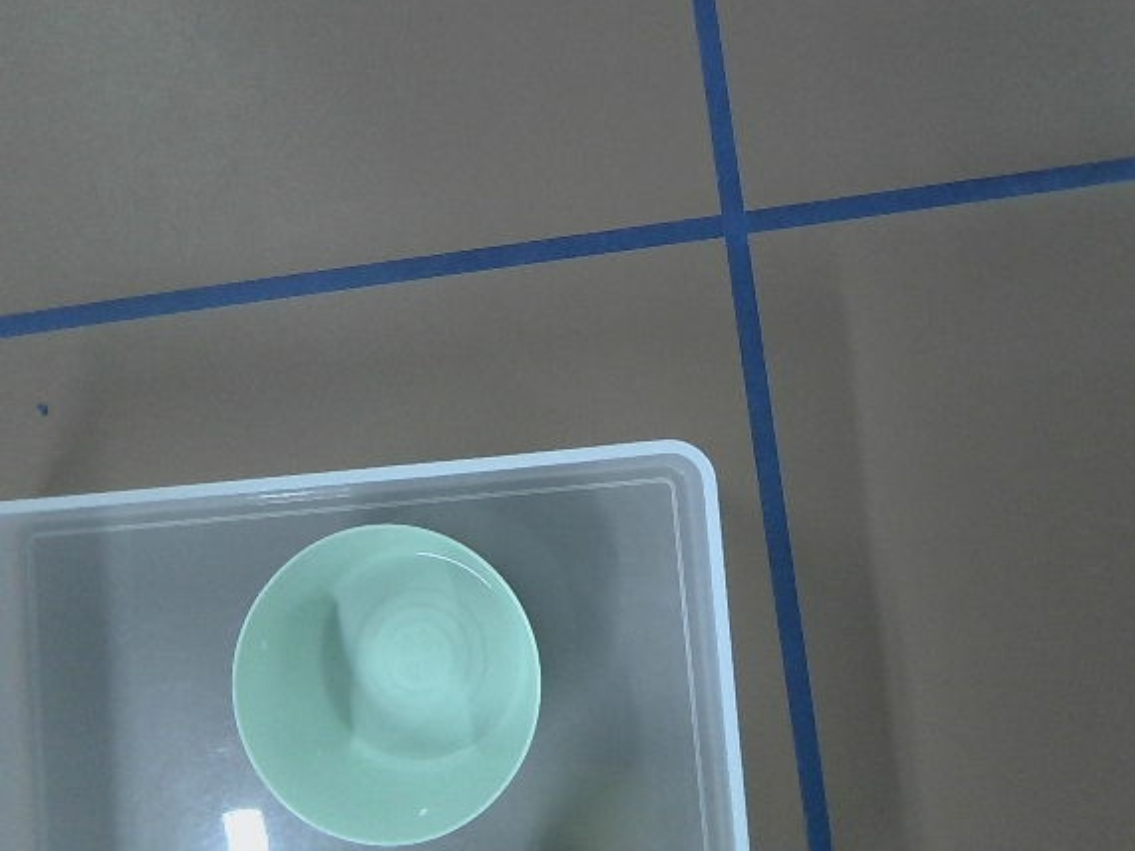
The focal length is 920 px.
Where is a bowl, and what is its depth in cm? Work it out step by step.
Location: (386, 653)
Endpoints: (233, 684), (539, 684)
Size in the image = 539 - 233 = 306 px
Physical size ~ 12.1 cm
Depth = focal length * physical size / size in the image = 920 * 12.1 / 306 = 36.4 cm
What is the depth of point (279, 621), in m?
0.38
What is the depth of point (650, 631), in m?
0.39
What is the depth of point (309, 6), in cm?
41.7
